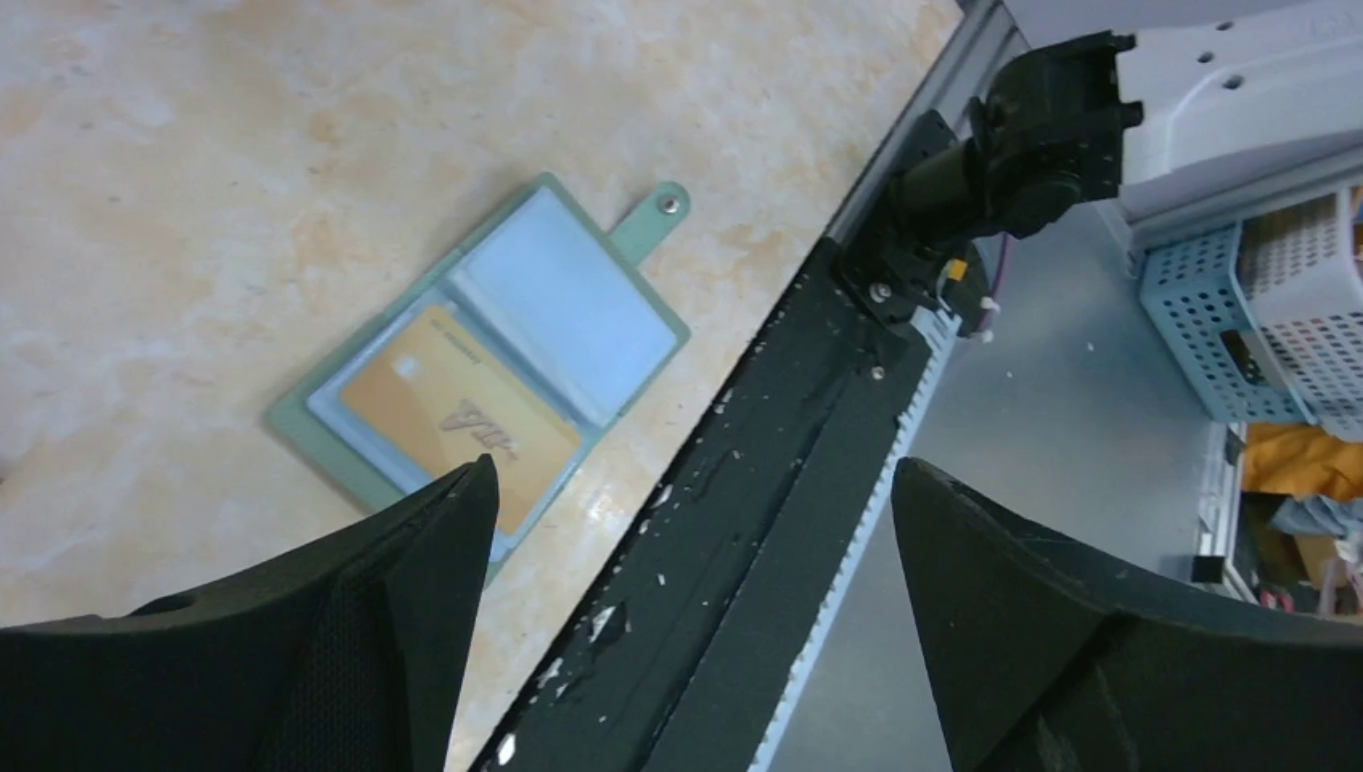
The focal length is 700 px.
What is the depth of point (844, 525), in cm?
39.9
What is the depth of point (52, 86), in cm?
22.9
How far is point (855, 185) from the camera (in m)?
0.478
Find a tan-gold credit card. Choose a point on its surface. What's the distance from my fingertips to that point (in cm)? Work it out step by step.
Where the fingertips would meet: at (692, 477), depth ≈ 14.9 cm
Tan-gold credit card: at (433, 393), depth ≈ 27.2 cm
Forward = object depth - fingertip depth = 27.2 - 14.9 = 12.3 cm
Right of the fingertips ≈ -10.2 cm
Down from the fingertips ≈ -1.7 cm
Straight-line distance = √(forward² + right² + down²) = √(12.3² + (-10.2)² + (-1.7)²) = 16.1 cm
